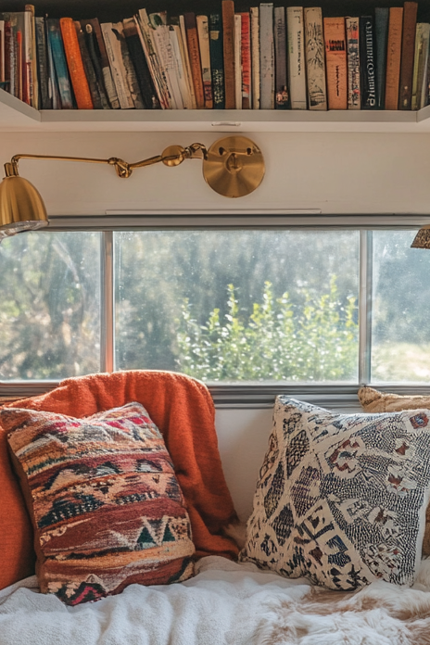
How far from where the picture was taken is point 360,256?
10.8 feet

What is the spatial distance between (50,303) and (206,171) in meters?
0.69

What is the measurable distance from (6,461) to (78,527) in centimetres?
33

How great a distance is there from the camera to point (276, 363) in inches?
130

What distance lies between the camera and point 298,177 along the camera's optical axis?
3.26 meters

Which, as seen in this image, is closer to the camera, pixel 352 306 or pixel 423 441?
pixel 423 441

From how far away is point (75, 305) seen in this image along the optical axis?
3.28m

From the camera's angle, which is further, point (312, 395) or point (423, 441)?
point (312, 395)

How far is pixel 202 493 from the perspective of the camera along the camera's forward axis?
9.92 feet

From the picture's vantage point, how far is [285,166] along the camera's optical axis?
326cm

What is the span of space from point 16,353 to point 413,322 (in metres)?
1.37

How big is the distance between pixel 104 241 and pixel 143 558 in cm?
115

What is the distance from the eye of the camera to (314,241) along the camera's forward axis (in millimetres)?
3293

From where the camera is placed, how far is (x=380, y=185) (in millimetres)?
3264

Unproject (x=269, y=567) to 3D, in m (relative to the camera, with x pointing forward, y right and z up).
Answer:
(2.79, 0.16, -0.73)

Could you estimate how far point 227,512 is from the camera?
309cm

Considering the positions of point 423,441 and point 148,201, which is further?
point 148,201

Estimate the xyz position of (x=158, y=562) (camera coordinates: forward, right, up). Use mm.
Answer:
(2646, -161, -677)

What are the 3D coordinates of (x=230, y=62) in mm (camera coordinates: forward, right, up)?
(2993, 46, 786)

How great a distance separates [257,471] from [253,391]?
0.27 metres

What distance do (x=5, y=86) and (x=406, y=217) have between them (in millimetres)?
1356
